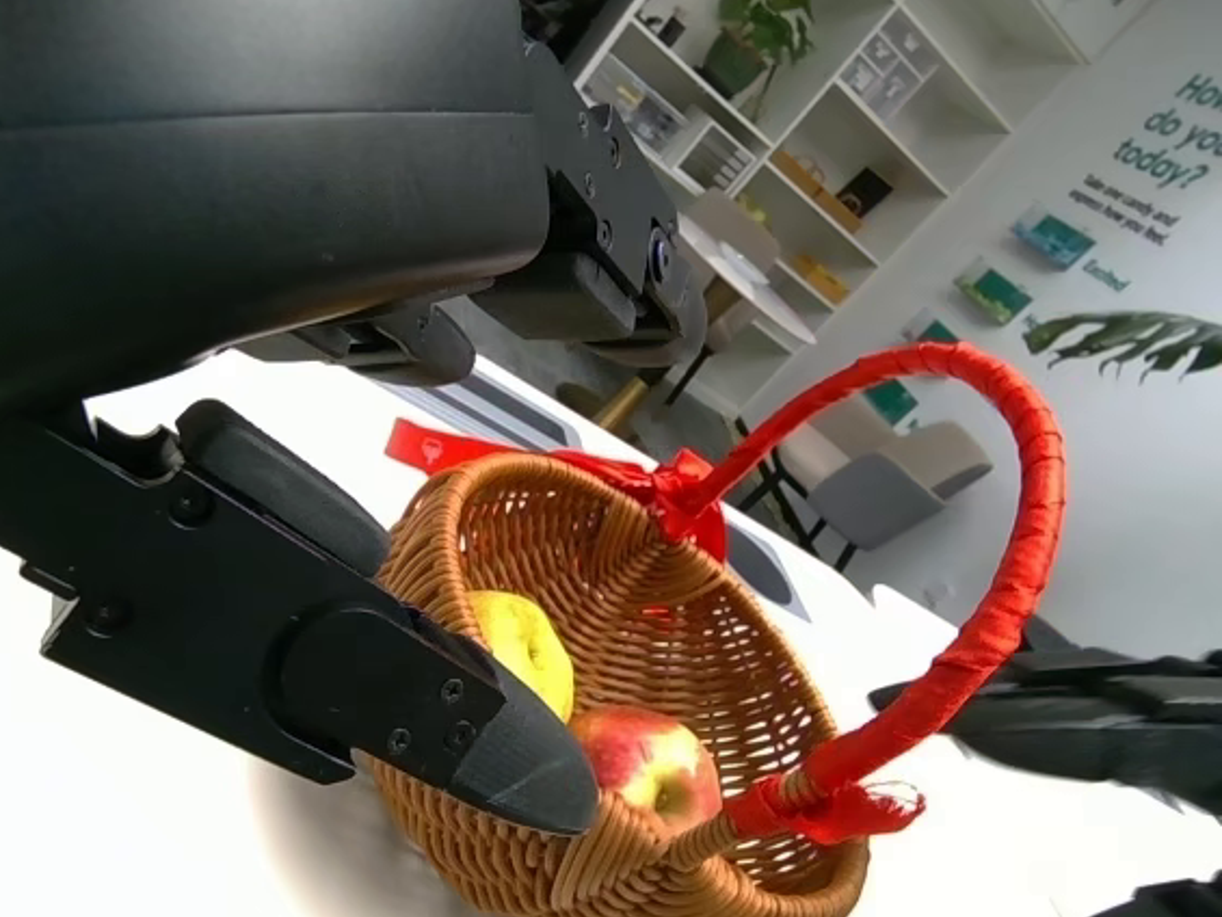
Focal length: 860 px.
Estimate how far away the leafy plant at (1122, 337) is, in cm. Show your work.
True span ≈ 11.2 cm
Edge pixels: (1122, 312), (1122, 366)
Apparent span = 366 - 312 = 54 px
Depth = focal length × true span / apparent span = 860 × 11.2 / 54 = 178.4 cm
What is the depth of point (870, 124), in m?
3.483
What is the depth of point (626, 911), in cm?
21.8
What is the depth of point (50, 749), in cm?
22.8
